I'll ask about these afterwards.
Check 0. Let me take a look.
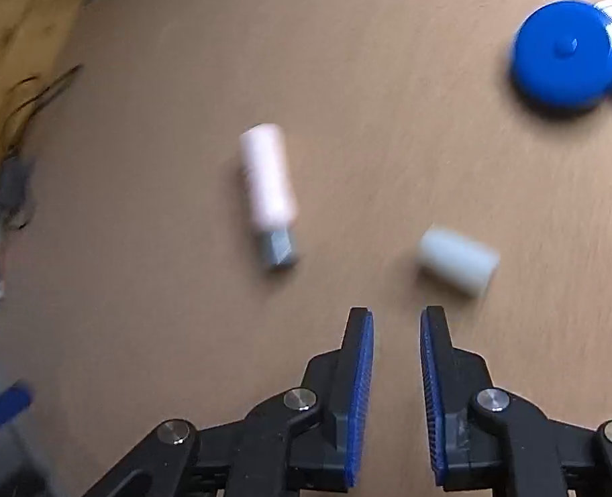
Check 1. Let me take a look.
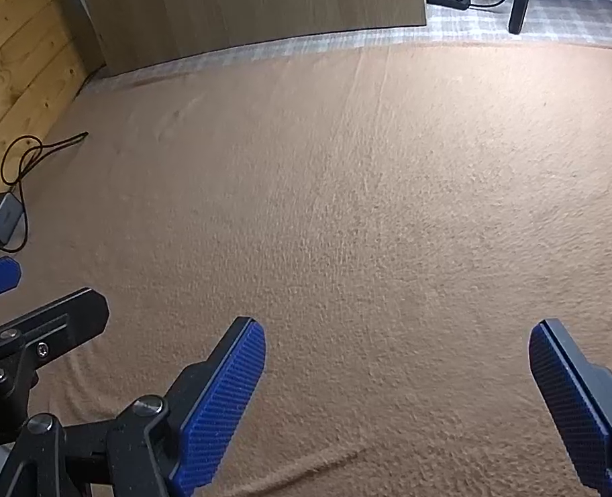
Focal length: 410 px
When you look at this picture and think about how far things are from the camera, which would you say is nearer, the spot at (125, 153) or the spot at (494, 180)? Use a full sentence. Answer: Of the spot at (125, 153) and the spot at (494, 180), the camera is closer to the spot at (494, 180).
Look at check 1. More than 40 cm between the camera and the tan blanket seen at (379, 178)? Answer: no
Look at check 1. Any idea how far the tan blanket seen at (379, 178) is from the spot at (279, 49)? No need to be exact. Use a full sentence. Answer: The distance separating the tan blanket seen at (379, 178) and the spot at (279, 49) is roughly 29 cm.
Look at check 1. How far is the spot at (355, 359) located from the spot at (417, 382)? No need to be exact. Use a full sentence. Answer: The Euclidean distance from the spot at (355, 359) to the spot at (417, 382) measures 4 cm.
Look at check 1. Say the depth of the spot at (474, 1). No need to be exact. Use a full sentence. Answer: The spot at (474, 1) is at a depth of 46 cm.
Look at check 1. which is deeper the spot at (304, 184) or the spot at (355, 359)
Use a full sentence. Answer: Of the spot at (304, 184) and the spot at (355, 359), the one farther from the camera is the spot at (304, 184).
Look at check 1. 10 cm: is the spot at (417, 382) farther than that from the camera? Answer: yes
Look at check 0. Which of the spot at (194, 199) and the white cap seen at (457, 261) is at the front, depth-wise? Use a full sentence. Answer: Of the spot at (194, 199) and the white cap seen at (457, 261), nearest the camera position is the white cap seen at (457, 261).
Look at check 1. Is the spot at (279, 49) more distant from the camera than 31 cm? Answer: yes
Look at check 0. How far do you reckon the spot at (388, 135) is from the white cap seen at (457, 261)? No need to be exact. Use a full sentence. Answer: The spot at (388, 135) and the white cap seen at (457, 261) sit about 7 cm from each other.
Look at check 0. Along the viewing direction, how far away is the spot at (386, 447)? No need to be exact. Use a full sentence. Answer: The distance from the camera to the spot at (386, 447) is 16 cm.
